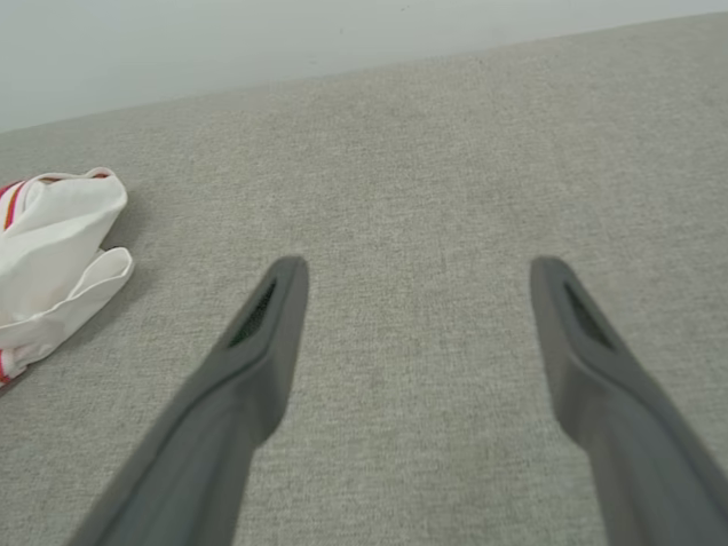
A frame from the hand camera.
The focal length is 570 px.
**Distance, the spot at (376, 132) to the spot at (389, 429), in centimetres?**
19.6cm

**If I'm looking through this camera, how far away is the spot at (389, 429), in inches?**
8.1in

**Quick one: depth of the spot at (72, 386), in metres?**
0.251m

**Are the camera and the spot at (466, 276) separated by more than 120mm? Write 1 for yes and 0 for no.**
1

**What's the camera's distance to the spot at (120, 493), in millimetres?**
66mm

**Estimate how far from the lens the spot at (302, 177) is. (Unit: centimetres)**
31.7cm

